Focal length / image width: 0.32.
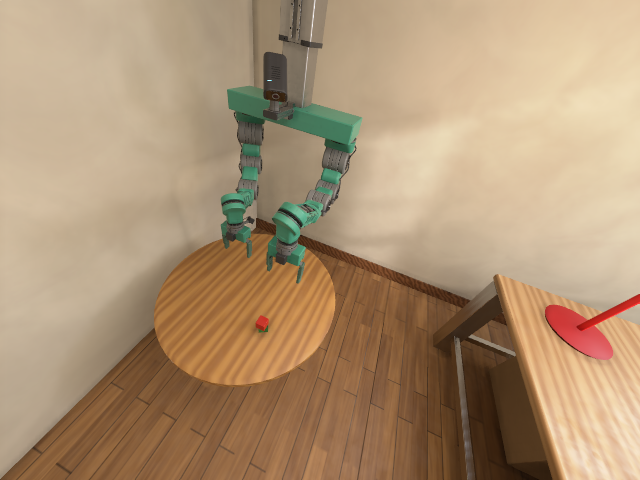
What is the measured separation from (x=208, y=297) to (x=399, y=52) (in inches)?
64.27

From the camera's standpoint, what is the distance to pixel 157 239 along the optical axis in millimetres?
1302

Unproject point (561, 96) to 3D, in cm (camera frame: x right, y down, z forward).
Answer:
(119.2, -70.9, 111.7)

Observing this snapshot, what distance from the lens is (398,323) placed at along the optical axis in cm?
187.5

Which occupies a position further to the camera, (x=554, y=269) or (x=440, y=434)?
(x=554, y=269)

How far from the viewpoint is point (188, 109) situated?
1189 millimetres

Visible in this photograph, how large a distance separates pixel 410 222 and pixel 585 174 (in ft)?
3.141

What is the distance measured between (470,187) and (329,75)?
3.804 ft

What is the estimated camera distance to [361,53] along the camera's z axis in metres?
1.288

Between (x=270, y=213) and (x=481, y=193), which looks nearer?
(x=481, y=193)

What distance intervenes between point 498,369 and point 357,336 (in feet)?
3.341

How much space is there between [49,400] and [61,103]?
1308mm

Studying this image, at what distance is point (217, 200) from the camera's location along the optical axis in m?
1.678

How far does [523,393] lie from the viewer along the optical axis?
1.377 meters

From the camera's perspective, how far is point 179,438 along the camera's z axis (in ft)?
3.826

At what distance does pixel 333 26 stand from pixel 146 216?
4.771 feet

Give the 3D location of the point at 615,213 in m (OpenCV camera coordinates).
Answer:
(1.716, -0.154, 1.313)

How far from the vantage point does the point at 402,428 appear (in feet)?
4.451

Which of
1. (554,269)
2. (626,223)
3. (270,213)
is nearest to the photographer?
(626,223)

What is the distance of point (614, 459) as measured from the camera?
2.468 feet

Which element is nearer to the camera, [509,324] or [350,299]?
[509,324]

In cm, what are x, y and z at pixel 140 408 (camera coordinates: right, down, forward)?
(-97.2, 91.3, 122.5)

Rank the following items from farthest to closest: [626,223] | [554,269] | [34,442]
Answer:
[554,269], [626,223], [34,442]
